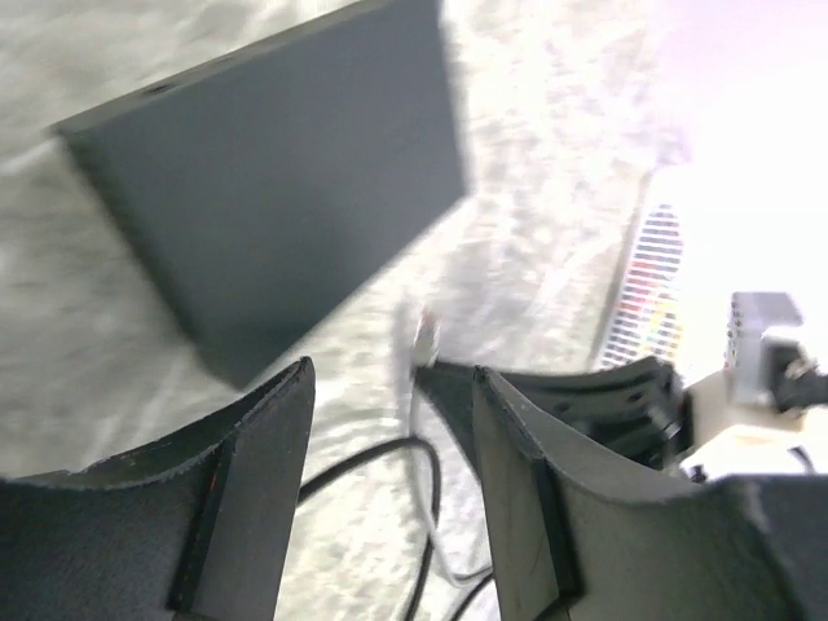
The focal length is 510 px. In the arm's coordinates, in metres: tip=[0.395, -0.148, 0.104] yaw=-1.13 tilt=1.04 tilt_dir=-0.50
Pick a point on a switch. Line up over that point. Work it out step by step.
Switch: pixel (272, 181)
Going straight down, the gripper lands at: (259, 327)
Error right in the picture ≈ 0.009 m
Error up in the picture ≈ 0.051 m
Picture right, in the arm's axes = (cos(yaw), sin(yaw)) = (cos(-1.13), sin(-1.13)) = (0.427, -0.904)
Picture up, in the arm's axes = (-sin(yaw), cos(yaw)) = (0.904, 0.427)
Move = error right × picture right + error up × picture up = 0.009 × (0.427, -0.904) + 0.051 × (0.904, 0.427) = (0.050, 0.014) m
Target = tip + move = (0.395, -0.148) + (0.050, 0.014) = (0.445, -0.134) m
Distance to move = √(0.050² + 0.014²) = 0.052 m
Already lined up (within 0.02 m)? 0.052 ≥ 0.02, so no
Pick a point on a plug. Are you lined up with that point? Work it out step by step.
Plug: pixel (424, 339)
Going straight down, the gripper lands at: (259, 327)
Error right in the picture ≈ 0.100 m
Error up in the picture ≈ -0.037 m
Picture right, in the arm's axes = (cos(yaw), sin(yaw)) = (cos(-1.13), sin(-1.13)) = (0.427, -0.904)
Picture up, in the arm's axes = (-sin(yaw), cos(yaw)) = (0.904, 0.427)
Move = error right × picture right + error up × picture up = 0.100 × (0.427, -0.904) + (-0.037) × (0.904, 0.427) = (0.009, -0.106) m
Target = tip + move = (0.395, -0.148) + (0.009, -0.106) = (0.404, -0.254) m
Distance to move = √(0.009² + (-0.106)²) = 0.106 m
Lined up (within 0.02 m)? 0.106 ≥ 0.02, so no
